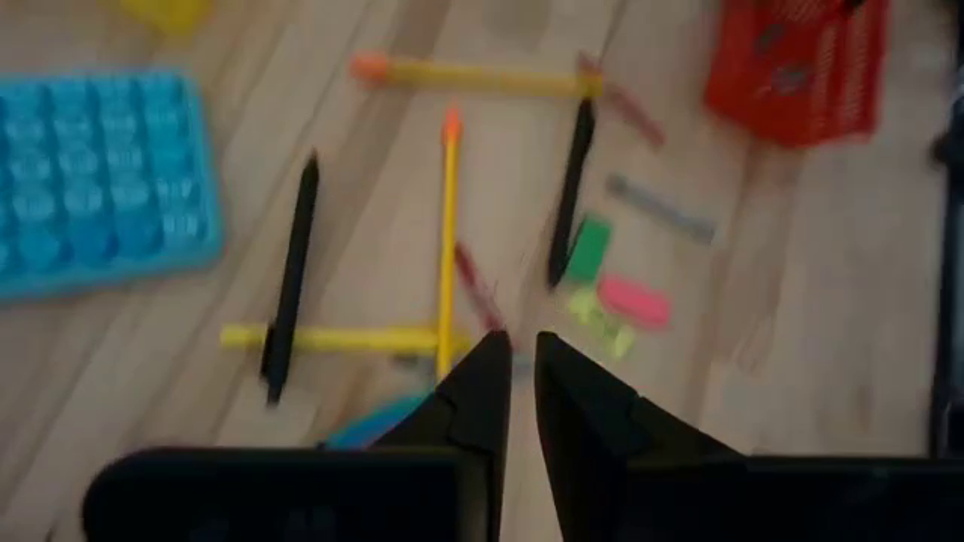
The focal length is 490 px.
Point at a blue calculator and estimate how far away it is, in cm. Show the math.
Pixel: (112, 219)
Edges: (102, 75), (113, 281)
Span in pixels = √((113 − 102)² + (281 − 75)²) = 206 px
True span ≈ 10.6 cm
Distance from the camera = focal length × true span / span in pixels = 490 × 10.6 / 206 = 25.2 cm
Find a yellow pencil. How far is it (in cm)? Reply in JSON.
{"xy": [377, 68], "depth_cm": 30.6}
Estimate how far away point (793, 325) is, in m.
0.358
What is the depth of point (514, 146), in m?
0.328
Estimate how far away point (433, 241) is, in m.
0.301
